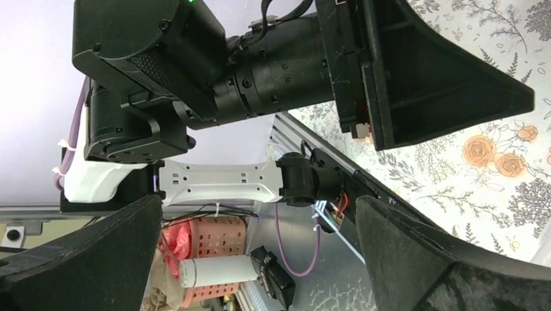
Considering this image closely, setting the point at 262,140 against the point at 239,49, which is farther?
the point at 262,140

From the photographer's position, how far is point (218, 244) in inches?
37.60

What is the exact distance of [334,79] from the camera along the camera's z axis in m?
0.19

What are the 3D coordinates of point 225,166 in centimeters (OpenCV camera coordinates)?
(-7.8, 1.7, 52.8)

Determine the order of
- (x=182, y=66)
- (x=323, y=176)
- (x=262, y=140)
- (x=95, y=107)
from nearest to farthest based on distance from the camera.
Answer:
(x=182, y=66)
(x=95, y=107)
(x=323, y=176)
(x=262, y=140)

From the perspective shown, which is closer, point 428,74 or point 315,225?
point 428,74

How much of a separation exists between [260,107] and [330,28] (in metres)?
0.07

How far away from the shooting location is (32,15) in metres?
0.58

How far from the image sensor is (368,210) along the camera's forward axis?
135 mm

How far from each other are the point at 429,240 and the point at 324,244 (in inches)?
24.44

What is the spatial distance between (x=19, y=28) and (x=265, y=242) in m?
0.70

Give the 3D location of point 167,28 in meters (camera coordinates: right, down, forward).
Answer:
(-0.048, -0.057, 0.151)

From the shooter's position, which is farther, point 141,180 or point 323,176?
point 323,176

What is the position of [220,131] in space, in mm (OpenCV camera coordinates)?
(-139, -59, 853)

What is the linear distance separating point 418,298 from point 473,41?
0.46 meters

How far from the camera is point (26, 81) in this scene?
24.61 inches

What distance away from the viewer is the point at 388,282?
11.4 cm

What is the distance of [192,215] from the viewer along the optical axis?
0.90 m

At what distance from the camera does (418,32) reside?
173mm

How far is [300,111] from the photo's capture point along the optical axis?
803 mm

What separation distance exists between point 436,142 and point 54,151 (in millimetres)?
729

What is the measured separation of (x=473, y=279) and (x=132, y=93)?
196 mm

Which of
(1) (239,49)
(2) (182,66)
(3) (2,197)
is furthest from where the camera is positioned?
(3) (2,197)
